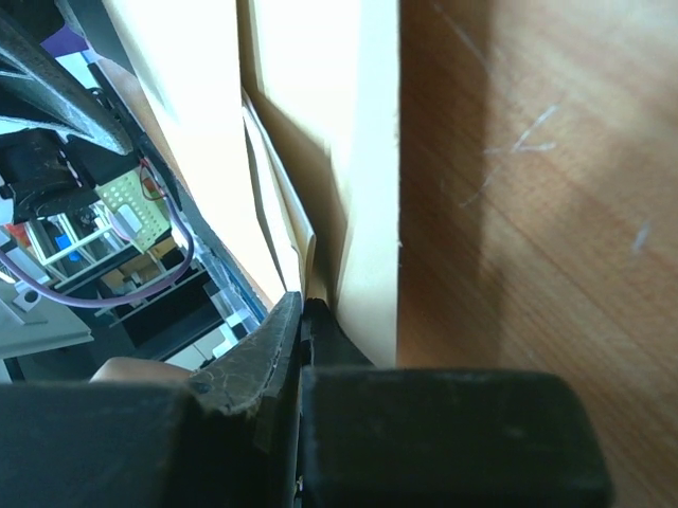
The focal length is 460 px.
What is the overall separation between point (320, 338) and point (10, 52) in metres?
0.134

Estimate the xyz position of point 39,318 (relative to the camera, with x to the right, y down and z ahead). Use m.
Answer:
(-0.642, 0.137, 0.943)

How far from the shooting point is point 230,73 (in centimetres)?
10.3

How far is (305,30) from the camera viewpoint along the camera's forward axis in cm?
6.6

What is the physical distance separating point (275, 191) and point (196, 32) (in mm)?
42

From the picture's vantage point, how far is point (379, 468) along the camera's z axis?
30 mm

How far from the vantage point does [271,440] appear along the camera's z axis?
67 mm

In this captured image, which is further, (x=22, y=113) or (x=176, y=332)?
(x=176, y=332)

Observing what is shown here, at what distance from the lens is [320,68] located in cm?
6.9

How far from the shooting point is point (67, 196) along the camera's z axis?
454 mm

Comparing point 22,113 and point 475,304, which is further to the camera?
point 22,113

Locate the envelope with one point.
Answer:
(178, 94)

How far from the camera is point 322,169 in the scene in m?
0.090

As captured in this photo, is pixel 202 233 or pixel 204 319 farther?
pixel 204 319

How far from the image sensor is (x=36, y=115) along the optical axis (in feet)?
0.555

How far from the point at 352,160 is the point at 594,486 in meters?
0.056

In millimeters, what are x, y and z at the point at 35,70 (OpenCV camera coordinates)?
(-98, -59, 141)

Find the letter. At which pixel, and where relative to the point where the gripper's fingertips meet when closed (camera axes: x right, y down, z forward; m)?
(282,209), offset (-0.002, -0.028, -0.036)

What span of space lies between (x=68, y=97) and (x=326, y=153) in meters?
0.112
